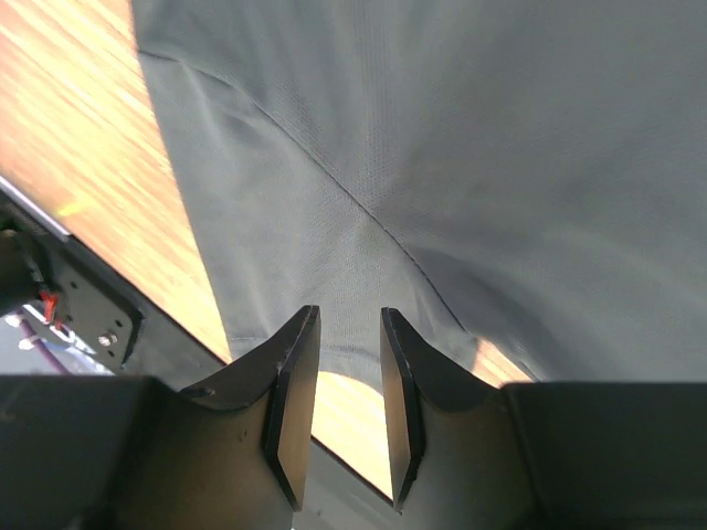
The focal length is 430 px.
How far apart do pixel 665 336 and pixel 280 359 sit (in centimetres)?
13.2

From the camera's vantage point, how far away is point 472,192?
0.495 ft

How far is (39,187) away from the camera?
0.267m

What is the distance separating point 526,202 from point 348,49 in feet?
0.260

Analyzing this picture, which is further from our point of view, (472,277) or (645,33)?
(472,277)

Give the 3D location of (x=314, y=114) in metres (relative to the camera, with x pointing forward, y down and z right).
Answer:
(0.162, -0.057, -0.015)

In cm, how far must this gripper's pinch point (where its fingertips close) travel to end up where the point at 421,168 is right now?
5.9

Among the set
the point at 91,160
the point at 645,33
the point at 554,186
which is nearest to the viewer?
the point at 645,33

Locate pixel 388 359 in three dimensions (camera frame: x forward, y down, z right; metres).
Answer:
(0.115, 0.025, 0.009)

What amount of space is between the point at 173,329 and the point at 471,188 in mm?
213

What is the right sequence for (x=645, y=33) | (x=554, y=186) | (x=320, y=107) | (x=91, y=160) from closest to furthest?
1. (x=645, y=33)
2. (x=554, y=186)
3. (x=320, y=107)
4. (x=91, y=160)

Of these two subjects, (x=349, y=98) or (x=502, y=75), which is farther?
(x=349, y=98)

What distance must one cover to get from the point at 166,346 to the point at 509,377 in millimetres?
222

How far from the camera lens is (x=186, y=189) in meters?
0.212

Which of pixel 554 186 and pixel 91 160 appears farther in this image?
pixel 91 160

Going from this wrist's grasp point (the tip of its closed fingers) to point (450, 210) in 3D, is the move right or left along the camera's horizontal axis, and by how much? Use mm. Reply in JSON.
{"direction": "right", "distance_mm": 37}

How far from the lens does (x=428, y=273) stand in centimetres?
17.5

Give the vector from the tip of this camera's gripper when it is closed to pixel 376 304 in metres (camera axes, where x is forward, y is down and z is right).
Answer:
(0.045, 0.000, 0.012)

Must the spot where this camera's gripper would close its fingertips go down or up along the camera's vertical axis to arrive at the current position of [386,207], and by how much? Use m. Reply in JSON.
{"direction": "up", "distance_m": 0.040}

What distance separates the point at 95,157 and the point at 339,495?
0.253 metres

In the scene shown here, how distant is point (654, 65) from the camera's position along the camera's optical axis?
0.113 m

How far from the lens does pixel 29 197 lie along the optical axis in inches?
10.91

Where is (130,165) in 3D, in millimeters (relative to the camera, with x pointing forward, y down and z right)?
(220, -51, -115)

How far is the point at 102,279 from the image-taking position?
28.1 centimetres

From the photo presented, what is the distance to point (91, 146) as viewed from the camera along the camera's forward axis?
227 millimetres

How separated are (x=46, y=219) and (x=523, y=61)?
0.297 metres

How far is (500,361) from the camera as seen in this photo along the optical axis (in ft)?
0.590
